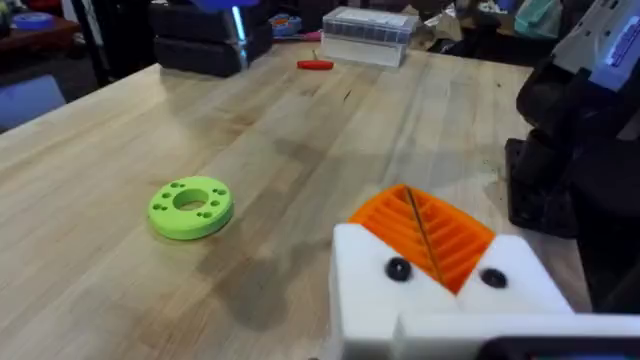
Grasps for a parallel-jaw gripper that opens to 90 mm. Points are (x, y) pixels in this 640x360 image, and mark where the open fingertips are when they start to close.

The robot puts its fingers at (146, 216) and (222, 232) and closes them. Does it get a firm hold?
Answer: Yes

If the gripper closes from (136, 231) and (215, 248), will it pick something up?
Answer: No

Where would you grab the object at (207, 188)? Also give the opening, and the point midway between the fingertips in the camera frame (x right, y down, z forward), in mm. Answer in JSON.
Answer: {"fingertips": [[147, 214], [223, 231]], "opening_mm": 90, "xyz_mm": [-144, 42, 394]}

